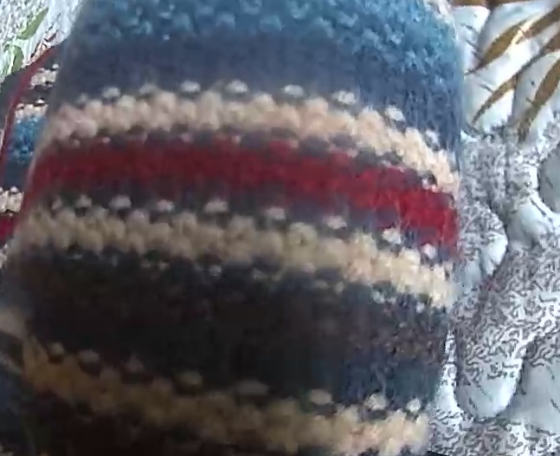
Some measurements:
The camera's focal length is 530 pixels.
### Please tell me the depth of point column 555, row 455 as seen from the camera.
~89 millimeters

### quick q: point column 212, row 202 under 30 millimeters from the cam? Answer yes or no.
no

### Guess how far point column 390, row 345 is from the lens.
~70 millimeters

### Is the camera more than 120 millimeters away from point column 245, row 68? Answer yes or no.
no

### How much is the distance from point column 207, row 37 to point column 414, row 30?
~34 millimeters

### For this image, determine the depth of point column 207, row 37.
~77 millimeters

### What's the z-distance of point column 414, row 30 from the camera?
~82 millimeters

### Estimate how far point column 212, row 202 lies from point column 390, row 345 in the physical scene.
~31 millimeters

